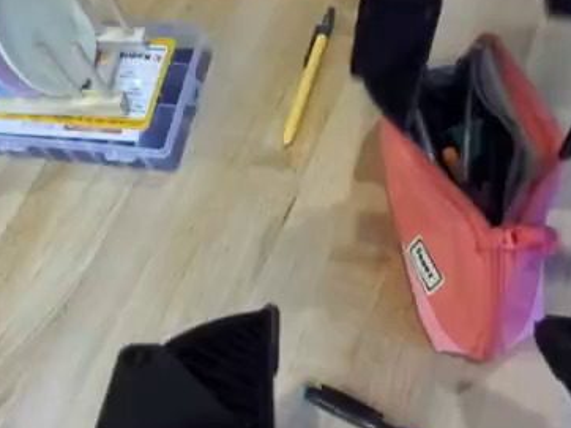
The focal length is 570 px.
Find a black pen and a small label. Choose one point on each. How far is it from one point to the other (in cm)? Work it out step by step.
Black pen: at (344, 406), depth ≈ 39.0 cm
Small label: at (429, 275), depth ≈ 38.7 cm
Difference in the image plane ≈ 10.6 cm
Depth difference = 39.0 − 38.7 = 0.3 cm
Distance = √(difference in the image plane² + depth difference²) = √(10.6² + 0.3²) = 10.6 cm
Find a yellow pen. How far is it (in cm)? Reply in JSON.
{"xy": [320, 37], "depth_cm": 50.9}
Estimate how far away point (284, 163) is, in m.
0.478
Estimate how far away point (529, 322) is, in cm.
37.7
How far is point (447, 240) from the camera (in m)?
0.359
